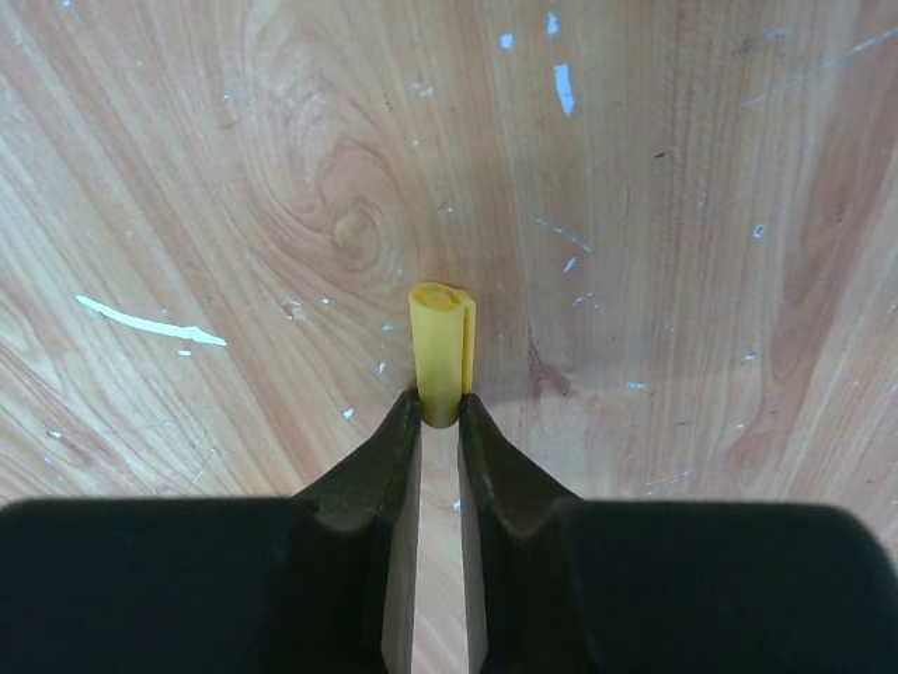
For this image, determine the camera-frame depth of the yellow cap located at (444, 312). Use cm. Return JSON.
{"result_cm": 11.9}
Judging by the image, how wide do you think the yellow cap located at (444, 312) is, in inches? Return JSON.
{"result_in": 0.6}
